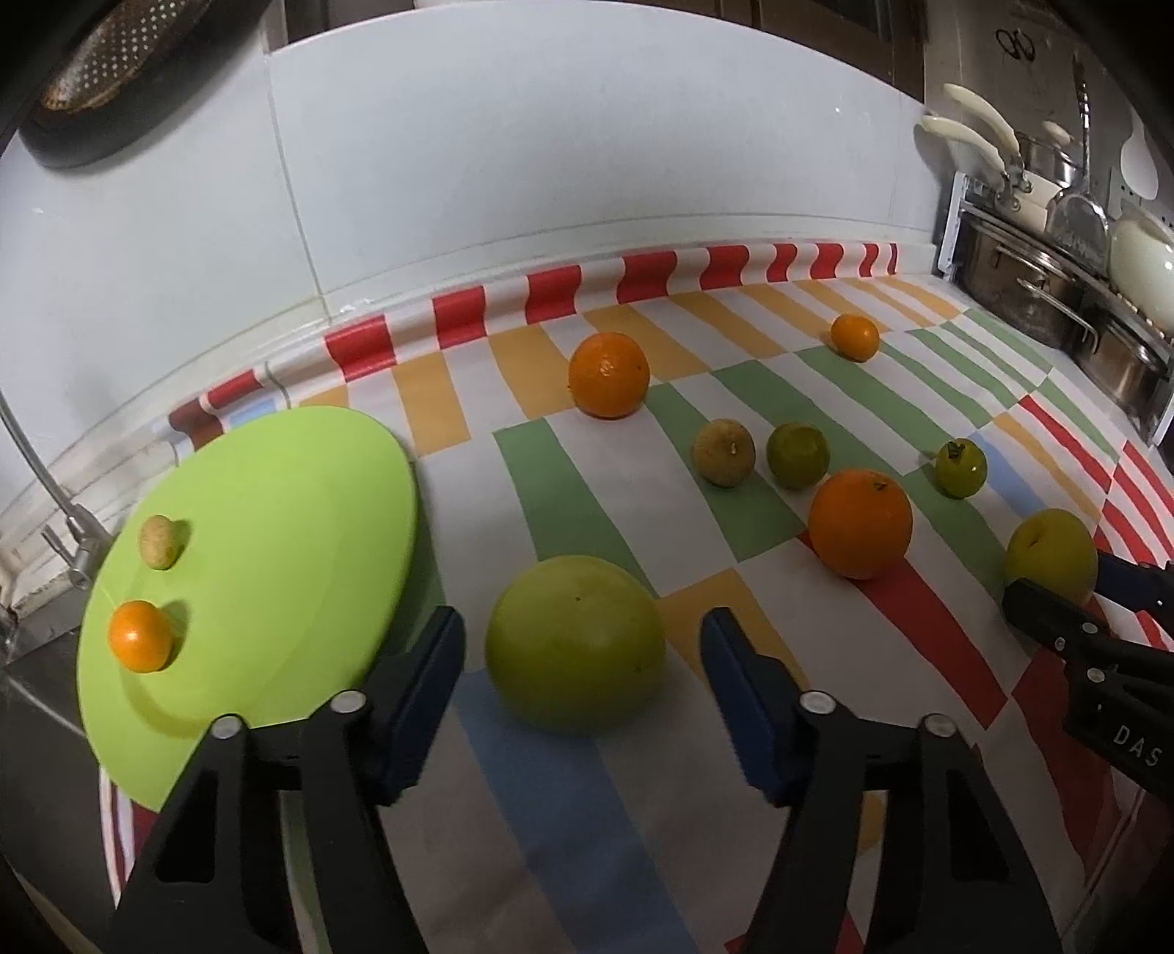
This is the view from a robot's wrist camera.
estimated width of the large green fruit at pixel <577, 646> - 45 mm
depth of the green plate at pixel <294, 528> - 179 mm
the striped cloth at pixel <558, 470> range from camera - 198 mm
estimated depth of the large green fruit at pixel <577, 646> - 100 mm
